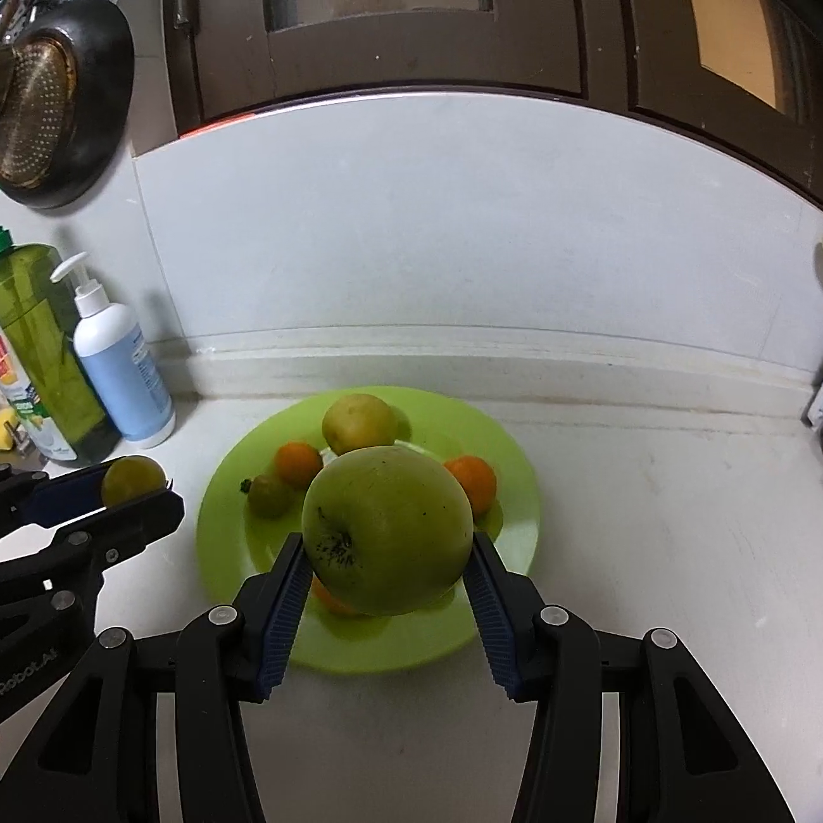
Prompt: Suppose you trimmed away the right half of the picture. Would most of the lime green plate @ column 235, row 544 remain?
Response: yes

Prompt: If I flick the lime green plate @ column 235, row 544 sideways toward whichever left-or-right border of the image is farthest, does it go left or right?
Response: right

